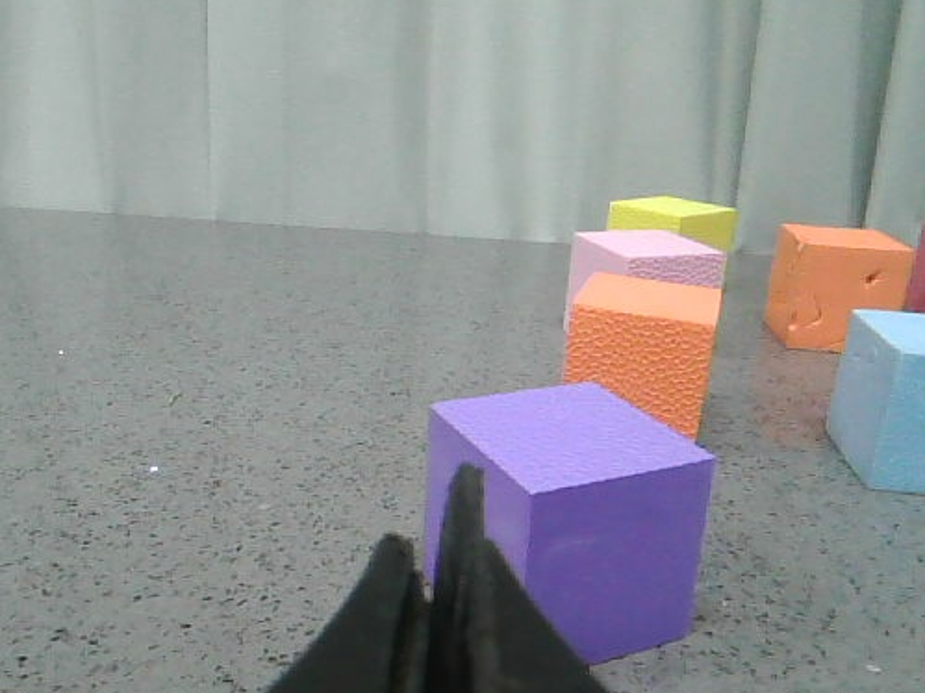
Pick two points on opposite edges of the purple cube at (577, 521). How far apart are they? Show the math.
Actual span ≈ 8.2 cm
Edge pixels: (428, 500), (701, 539)
Span in the image = √((701 − 428)² + (539 − 500)²) = 276 px
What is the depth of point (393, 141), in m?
0.746
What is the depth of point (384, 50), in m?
0.718
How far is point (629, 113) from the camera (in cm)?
73.1
